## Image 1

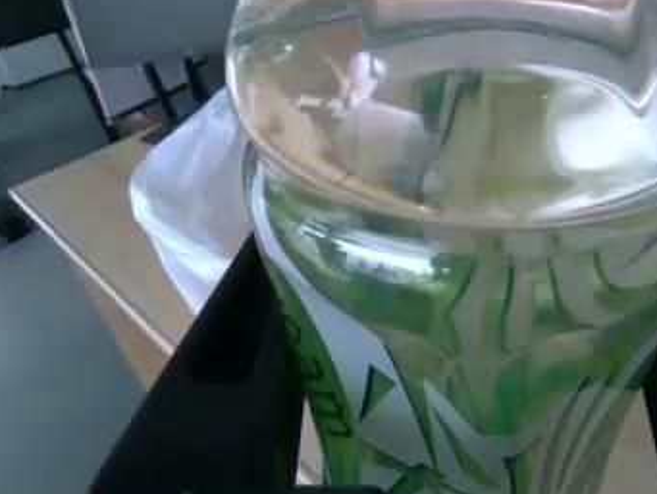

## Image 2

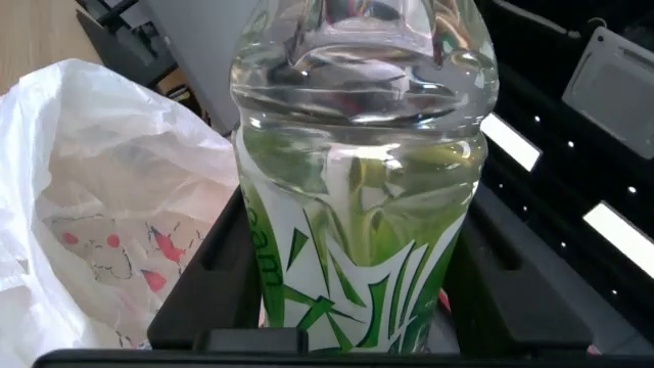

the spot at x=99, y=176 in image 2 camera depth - 32cm
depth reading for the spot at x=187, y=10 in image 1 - 97cm
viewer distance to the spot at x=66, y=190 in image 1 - 96cm
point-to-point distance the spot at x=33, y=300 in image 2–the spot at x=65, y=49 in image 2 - 53cm
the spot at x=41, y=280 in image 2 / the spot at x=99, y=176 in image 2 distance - 18cm
